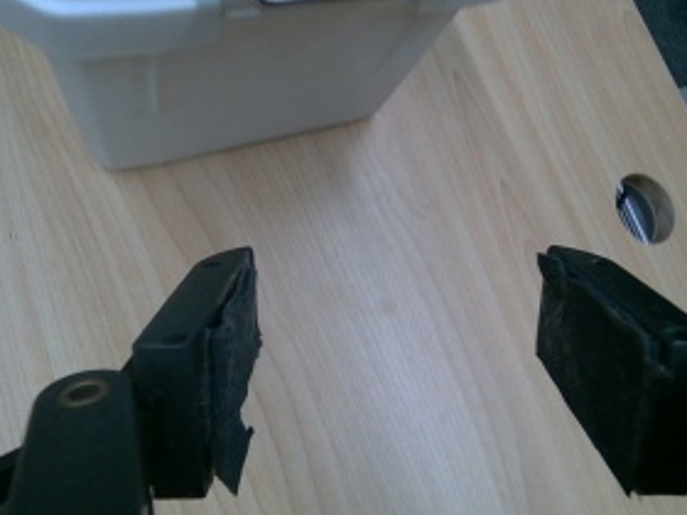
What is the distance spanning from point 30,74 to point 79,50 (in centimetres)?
14.4

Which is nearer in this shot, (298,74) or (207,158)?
(298,74)

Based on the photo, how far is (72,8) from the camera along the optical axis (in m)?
0.13

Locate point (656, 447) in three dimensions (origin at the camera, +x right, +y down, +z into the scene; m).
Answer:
(0.042, 0.026, 0.071)

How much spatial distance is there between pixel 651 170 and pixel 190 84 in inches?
12.45

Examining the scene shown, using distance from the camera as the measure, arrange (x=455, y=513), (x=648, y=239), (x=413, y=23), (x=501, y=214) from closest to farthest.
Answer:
(x=413, y=23), (x=455, y=513), (x=501, y=214), (x=648, y=239)

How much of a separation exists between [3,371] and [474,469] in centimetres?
22.4

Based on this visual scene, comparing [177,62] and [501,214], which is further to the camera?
[501,214]

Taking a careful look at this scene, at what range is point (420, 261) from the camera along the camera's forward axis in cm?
29.4

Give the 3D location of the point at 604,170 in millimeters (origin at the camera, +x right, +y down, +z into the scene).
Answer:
(174, -58, 349)

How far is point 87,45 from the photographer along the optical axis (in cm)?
14.0

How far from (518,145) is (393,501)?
22.0cm

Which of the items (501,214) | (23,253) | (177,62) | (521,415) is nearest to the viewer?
(177,62)

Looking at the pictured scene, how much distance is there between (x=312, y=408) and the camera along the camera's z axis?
0.848 feet

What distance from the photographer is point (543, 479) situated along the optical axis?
0.28 meters

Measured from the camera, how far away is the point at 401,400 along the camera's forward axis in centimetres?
27.2

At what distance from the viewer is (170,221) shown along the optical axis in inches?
10.21

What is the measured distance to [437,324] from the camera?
28.8 cm

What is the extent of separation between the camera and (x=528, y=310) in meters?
0.31

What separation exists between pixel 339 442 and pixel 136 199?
15.2 centimetres

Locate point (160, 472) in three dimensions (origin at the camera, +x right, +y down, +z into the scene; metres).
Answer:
(-0.024, 0.029, 0.072)

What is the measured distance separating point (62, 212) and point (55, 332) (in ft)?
0.18

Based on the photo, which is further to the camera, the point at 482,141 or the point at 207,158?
the point at 482,141
